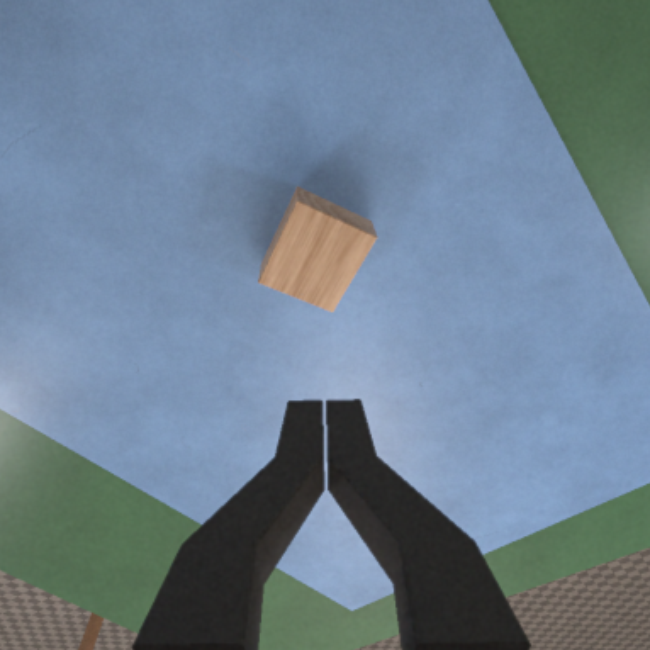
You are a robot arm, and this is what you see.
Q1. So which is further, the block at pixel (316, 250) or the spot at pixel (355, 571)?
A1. the spot at pixel (355, 571)

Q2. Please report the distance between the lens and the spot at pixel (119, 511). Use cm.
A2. 31.0 cm

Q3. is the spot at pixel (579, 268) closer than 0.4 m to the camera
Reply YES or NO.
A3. YES

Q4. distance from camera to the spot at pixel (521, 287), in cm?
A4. 22.0 cm

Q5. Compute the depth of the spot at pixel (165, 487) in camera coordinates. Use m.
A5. 0.295 m

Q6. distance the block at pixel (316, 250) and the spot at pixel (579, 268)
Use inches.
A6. 5.2 in

